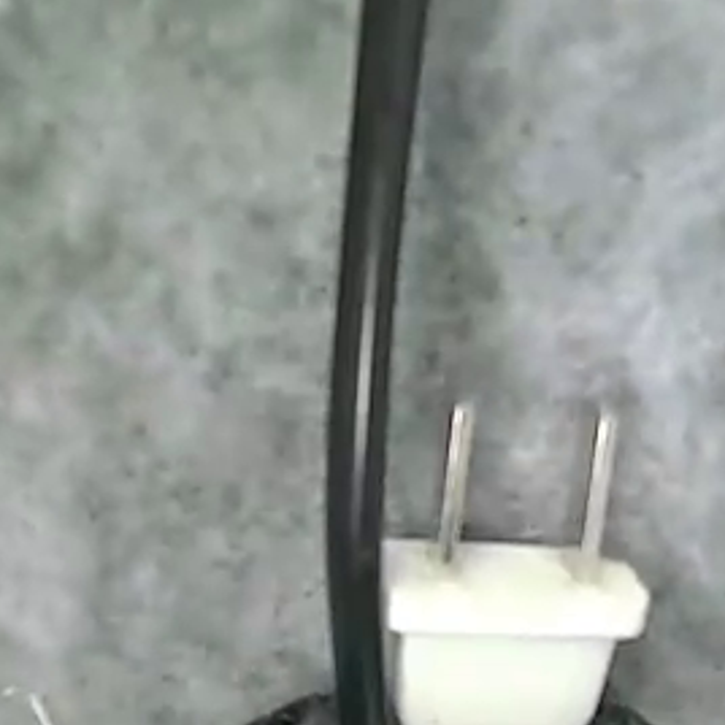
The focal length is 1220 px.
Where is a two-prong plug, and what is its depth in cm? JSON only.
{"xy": [501, 653], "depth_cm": 10.3}
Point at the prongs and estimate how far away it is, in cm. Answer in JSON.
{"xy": [599, 480], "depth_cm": 11.0}
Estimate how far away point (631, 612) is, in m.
0.10
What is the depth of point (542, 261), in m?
0.10
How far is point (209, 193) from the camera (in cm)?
10.0
